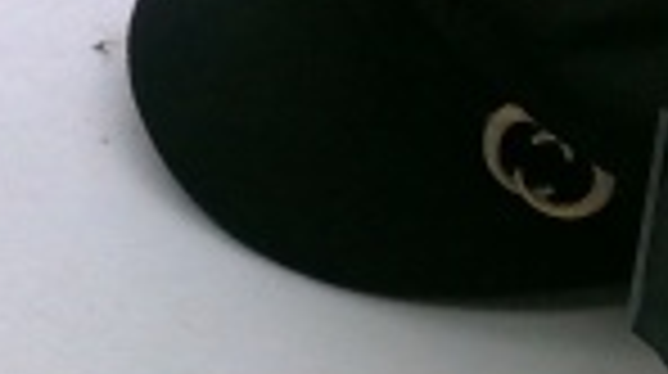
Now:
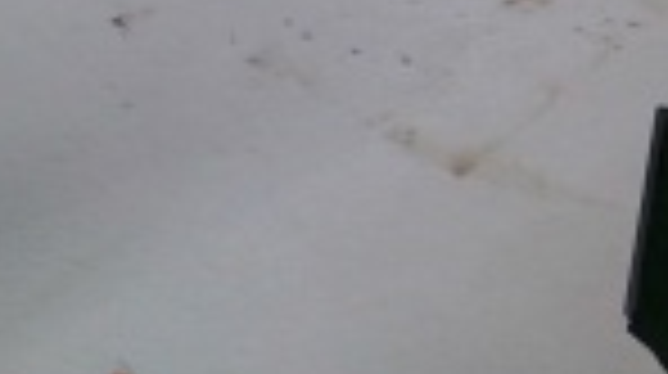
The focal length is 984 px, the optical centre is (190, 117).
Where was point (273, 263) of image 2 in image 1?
[254, 326]
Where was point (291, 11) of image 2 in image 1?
hidden
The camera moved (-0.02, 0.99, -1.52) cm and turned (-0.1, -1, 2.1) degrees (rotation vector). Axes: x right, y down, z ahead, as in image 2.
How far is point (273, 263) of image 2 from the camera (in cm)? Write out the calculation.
Same point in image 1: (254, 326)
Lens distortion: small
Without the rotation = (254, 326) rotated by (0.1, 1, -2.1) degrees = (279, 322)
Parallax in y = 322 - 263 = 59 px
Pixels from centre = 322 - 117 = 205 px
Depth = (focal length * move down - pixels from centre * move ahead) / parallax = (984 * 0.99 - 205 * (-1.52)) / 59 = (974.16 - (-311.6)) / 59 = 1285.76 / 59 = 21.8 cm
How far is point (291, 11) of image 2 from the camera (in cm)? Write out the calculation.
Same point in image 1: hidden, so can't triangulate
Estimated depth: about 29.6 cm
